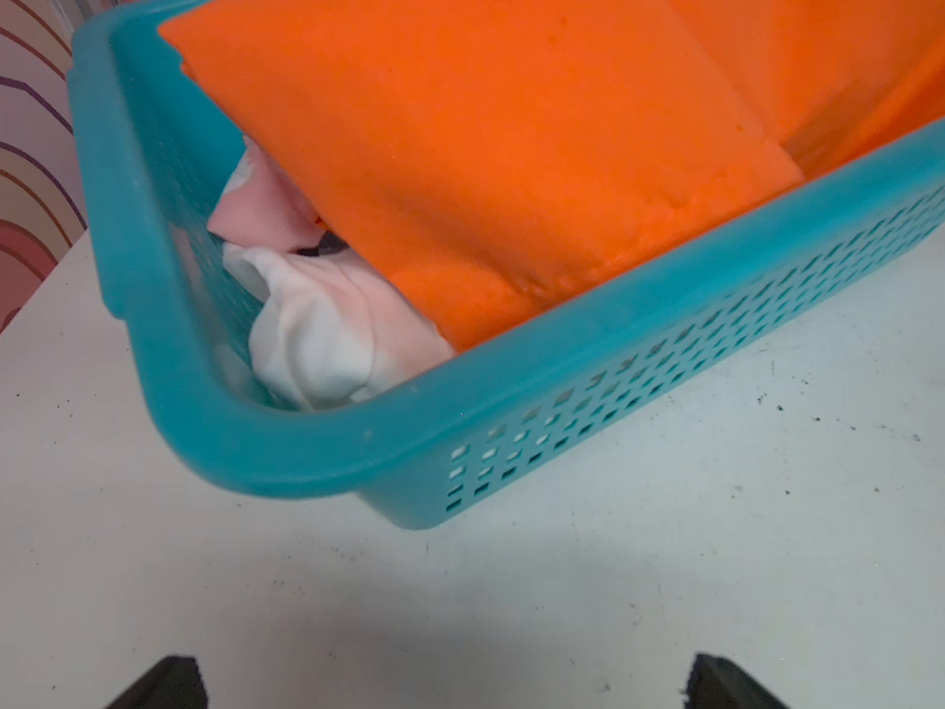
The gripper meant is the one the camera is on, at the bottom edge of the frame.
Prompt: Does the pink cloth @ 258,209 lie left or right of the jaws?
Response: left

Prompt: Does the white cloth @ 331,340 lie left or right of the jaws?
Response: left

Prompt: Along the approach axis only, how far from the fingertips to the pink cloth @ 258,209 (cm)?
Response: around 14.9 cm

Prompt: tcp to the white cloth @ 331,340 along the approach axis, how far
[cm]
Response: around 6.6 cm

